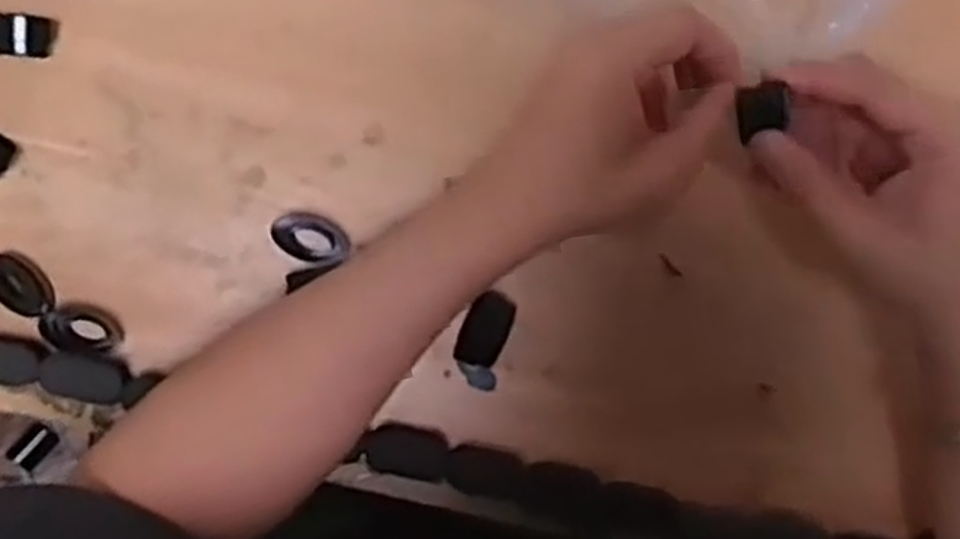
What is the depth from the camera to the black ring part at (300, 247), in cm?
46.3
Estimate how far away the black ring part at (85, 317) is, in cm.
46.1
